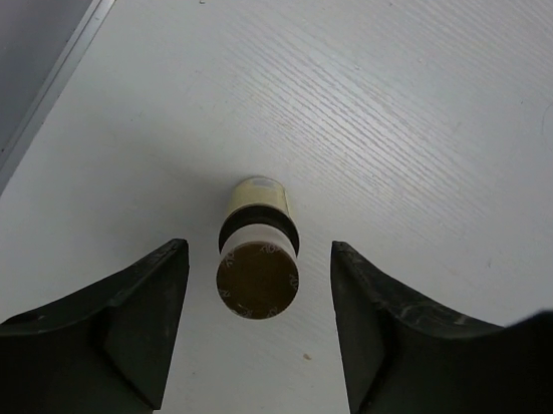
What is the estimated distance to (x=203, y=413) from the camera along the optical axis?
0.306 m

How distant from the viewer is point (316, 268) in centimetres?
29.0

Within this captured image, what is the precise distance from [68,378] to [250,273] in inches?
2.92

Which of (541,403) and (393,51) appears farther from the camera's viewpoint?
(393,51)

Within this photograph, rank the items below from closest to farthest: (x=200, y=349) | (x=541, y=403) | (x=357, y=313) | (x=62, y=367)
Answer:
(x=541, y=403)
(x=62, y=367)
(x=357, y=313)
(x=200, y=349)

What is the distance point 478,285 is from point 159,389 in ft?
0.857

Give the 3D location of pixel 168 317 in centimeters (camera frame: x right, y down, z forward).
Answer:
(-3.3, 3.4, 12.1)

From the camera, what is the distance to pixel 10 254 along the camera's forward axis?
0.919ft

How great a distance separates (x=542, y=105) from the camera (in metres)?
0.277

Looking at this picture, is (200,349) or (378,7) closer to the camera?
(378,7)

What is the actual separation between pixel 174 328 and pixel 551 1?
1.037ft

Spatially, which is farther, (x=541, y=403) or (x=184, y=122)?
(x=184, y=122)

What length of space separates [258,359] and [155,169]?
16.1cm

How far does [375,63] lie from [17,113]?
0.814 ft

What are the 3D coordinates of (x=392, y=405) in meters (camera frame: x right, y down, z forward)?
(0.022, 0.038, 0.074)

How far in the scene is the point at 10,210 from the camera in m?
0.275

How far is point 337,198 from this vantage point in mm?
282

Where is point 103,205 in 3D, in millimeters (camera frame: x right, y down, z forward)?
(-122, -1, 277)

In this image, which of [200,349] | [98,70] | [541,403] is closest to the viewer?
[541,403]

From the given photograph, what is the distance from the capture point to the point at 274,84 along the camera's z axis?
0.880 ft

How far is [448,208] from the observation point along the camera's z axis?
0.940 ft

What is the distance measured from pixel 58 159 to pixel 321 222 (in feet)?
0.623

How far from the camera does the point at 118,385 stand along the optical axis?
0.277 ft
